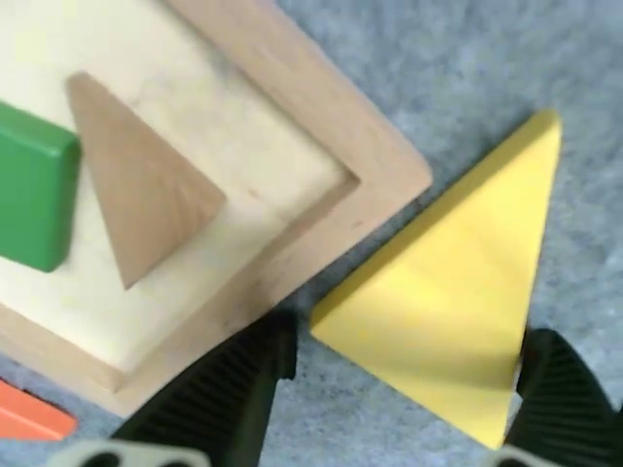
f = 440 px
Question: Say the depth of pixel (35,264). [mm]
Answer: 101 mm

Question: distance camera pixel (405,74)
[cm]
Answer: 7.9 cm

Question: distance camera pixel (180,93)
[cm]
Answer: 8.3 cm

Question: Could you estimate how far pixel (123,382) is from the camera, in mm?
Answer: 129 mm

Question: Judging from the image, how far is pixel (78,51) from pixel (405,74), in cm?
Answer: 6.0 cm

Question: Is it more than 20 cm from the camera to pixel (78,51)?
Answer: no

